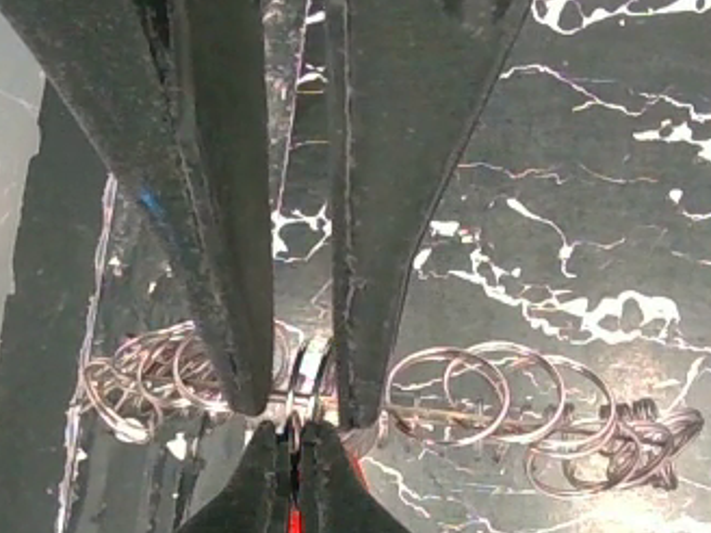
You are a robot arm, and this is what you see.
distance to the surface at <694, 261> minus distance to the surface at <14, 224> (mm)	-65
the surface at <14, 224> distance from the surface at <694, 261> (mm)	364
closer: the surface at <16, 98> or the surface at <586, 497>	surface at <586, 497>
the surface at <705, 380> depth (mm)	404
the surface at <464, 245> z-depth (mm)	434
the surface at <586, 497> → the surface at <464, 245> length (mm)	135
